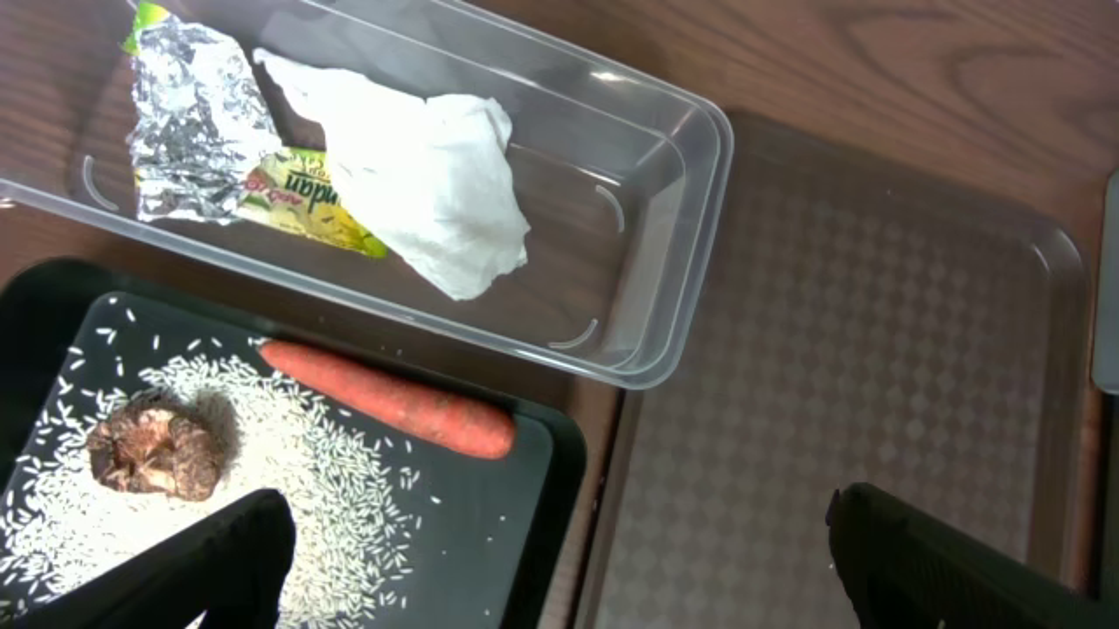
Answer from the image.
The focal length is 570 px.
Quick check: width of the carrot near (x=444, y=418)? I need it in m. Format: JSON
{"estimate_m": 0.022}

How much is the distance from the black tray near (x=492, y=575) to the carrot near (x=444, y=418)? I need it in m. Format: JSON
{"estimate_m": 0.093}

How long is the carrot near (x=444, y=418) please? I need it in m. Format: JSON
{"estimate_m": 0.131}

